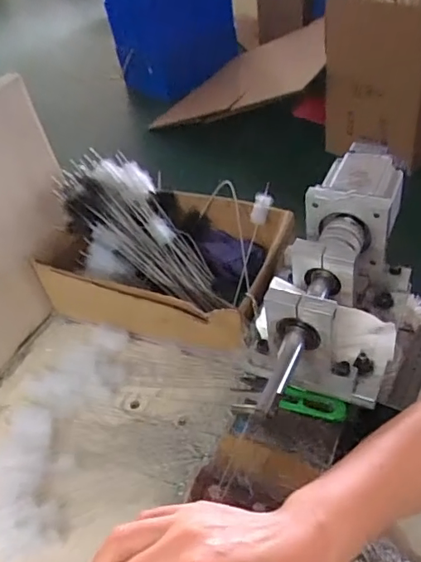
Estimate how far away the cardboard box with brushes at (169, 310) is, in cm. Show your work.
Edges: (33, 261), (255, 306)
Real size ≈ 28.1 cm
Apparent size = √((255 − 33)² + (306 − 261)²) = 227 px
Focal length ≈ 520 px
Depth = focal length × real size ÷ apparent size = 520 × 28.1 ÷ 227 = 64.4 cm
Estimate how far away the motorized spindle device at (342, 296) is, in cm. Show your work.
Edges: (368, 143), (315, 392)
Real size ≈ 25.5 cm
Apparent size = √((368 − 315)² + (392 − 143)²) = 255 px
Depth = focal length × real size ÷ apparent size = 520 × 25.5 ÷ 255 = 52.0 cm
